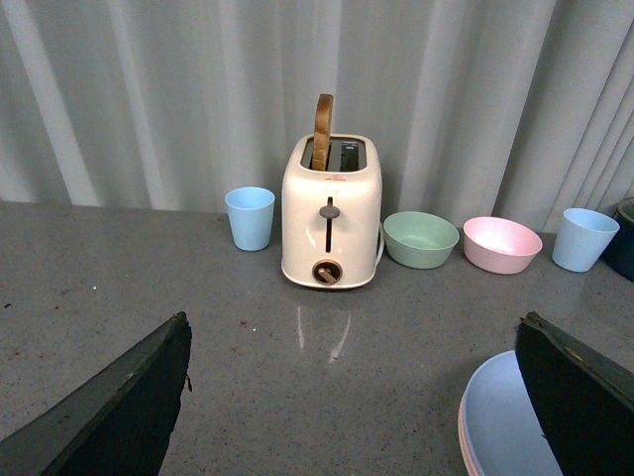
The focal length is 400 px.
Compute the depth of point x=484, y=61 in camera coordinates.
Roughly 58.4cm

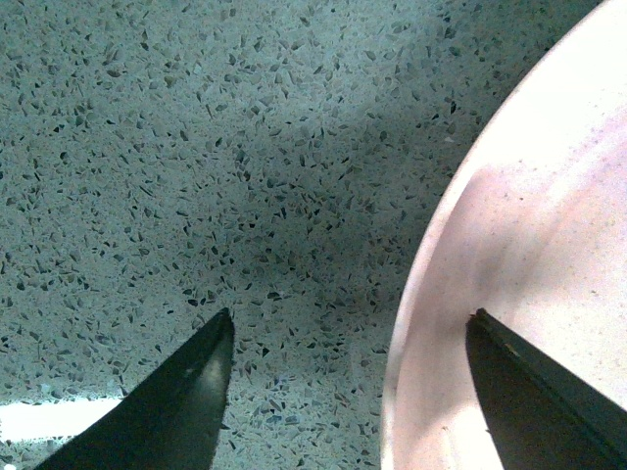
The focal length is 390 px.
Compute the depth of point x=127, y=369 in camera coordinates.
Roughly 11.1cm

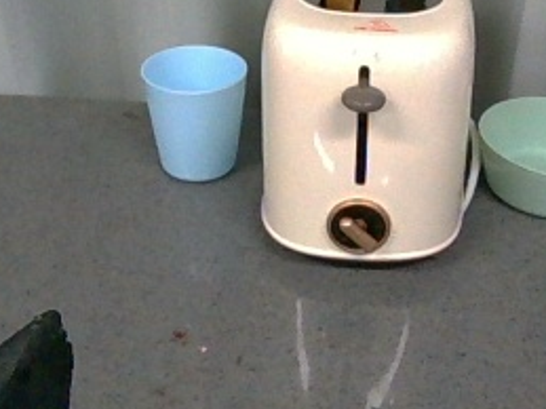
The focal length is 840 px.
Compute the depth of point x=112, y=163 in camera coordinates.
Roughly 67.4cm

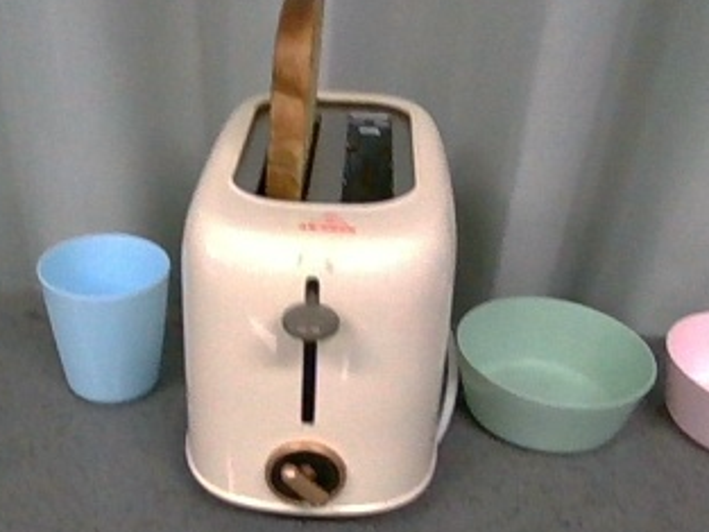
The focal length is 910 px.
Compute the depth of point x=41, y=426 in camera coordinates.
Roughly 52.2cm

